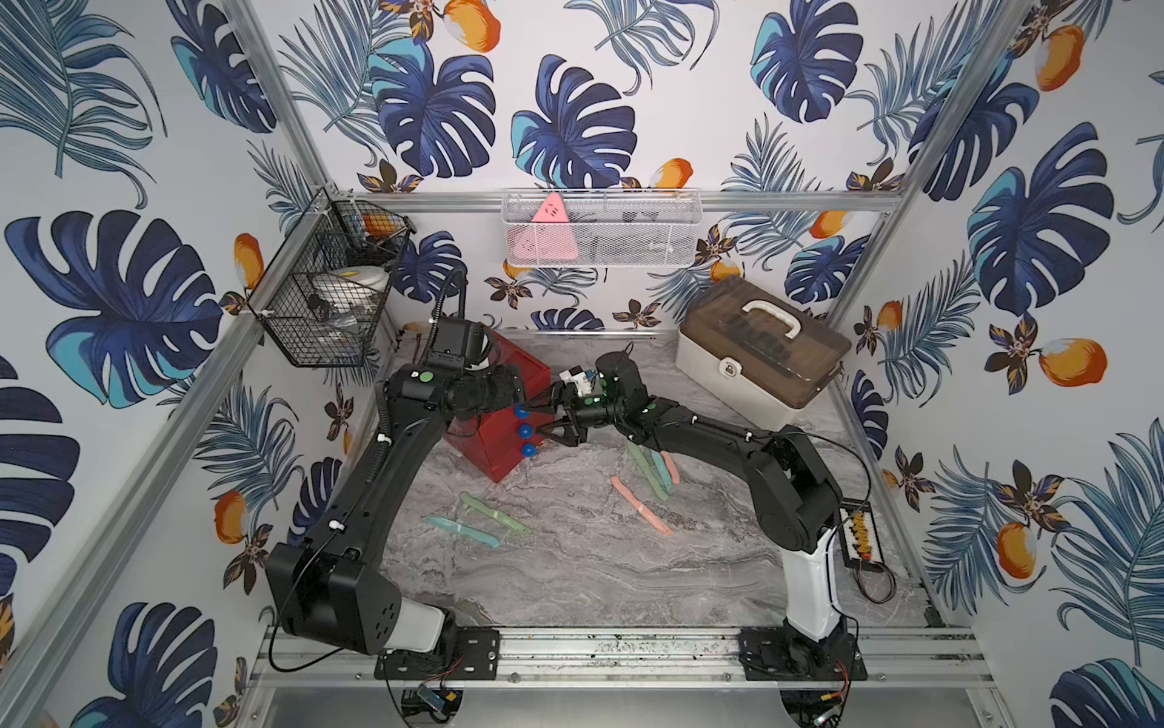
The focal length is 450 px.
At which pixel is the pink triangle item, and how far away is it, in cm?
(549, 241), 89.4 cm
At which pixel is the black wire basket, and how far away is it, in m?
(322, 301), 0.838 m
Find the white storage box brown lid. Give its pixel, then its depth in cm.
(738, 333), 94.6 cm
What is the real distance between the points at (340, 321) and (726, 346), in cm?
78.7
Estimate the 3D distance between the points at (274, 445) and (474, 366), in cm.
45.0
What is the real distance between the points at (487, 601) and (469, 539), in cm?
12.4
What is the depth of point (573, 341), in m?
1.235
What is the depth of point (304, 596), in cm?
41.3
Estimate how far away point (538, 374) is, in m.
0.861
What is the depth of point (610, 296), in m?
1.198
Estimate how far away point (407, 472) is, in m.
0.492
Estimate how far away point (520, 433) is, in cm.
90.1
